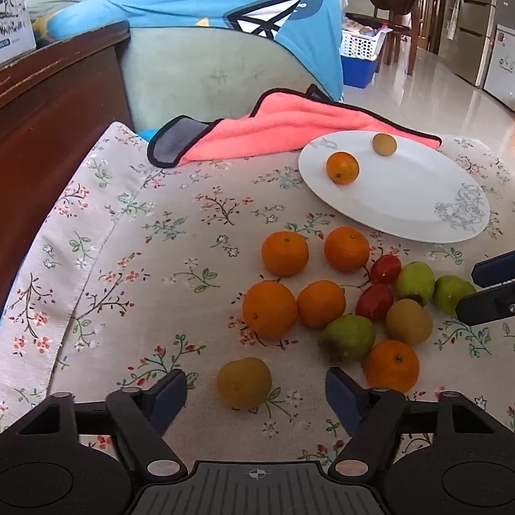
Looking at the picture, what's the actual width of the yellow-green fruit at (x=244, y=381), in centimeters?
The yellow-green fruit at (x=244, y=381): about 2.9cm.

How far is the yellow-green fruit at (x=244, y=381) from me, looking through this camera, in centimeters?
Around 16.0cm.

